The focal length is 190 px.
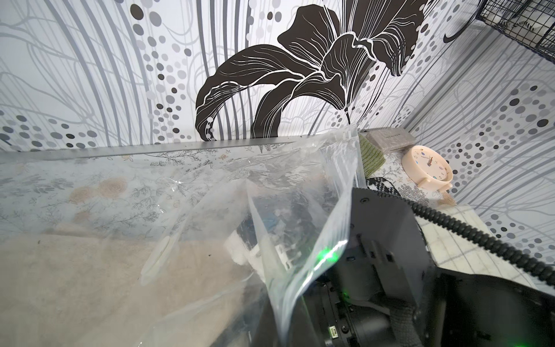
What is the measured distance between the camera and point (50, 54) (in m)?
0.265

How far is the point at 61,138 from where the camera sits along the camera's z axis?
348 mm

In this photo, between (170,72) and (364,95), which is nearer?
(170,72)

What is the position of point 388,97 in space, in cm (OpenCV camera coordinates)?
(30.8, -20.7, 56.0)

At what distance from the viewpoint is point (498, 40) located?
1.543 feet

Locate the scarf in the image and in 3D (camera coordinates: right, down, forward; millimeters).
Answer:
(90, 285), at (-249, 136, 255)

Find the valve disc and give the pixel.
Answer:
[156, 259]

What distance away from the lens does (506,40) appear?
0.462 meters

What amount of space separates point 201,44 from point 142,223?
0.935 ft

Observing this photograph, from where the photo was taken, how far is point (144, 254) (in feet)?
0.946

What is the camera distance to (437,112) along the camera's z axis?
23.91 inches

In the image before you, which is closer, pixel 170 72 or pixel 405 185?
pixel 170 72

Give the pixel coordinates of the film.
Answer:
[300, 240]

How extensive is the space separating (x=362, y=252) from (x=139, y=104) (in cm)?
41.7

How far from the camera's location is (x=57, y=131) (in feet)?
1.108

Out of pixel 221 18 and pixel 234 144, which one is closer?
pixel 221 18

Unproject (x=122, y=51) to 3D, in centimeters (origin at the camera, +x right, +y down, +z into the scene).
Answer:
(-23.5, -17.0, 28.8)

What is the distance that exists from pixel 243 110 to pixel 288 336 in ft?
1.377

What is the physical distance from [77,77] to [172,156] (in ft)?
0.548

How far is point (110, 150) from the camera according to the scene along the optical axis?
37.8cm
